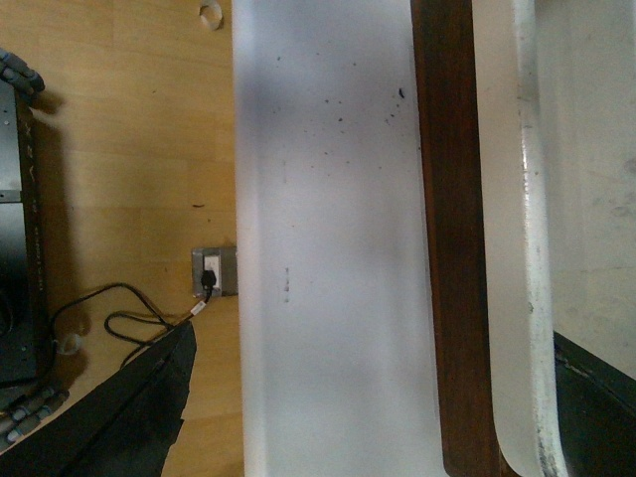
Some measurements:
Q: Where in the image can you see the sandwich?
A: no sandwich visible
Q: For the log: distance between the surface at (47, 316) and the floor socket @ (214, 263)?
A: ~35.4 cm
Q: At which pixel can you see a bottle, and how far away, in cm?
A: can't see any bottle
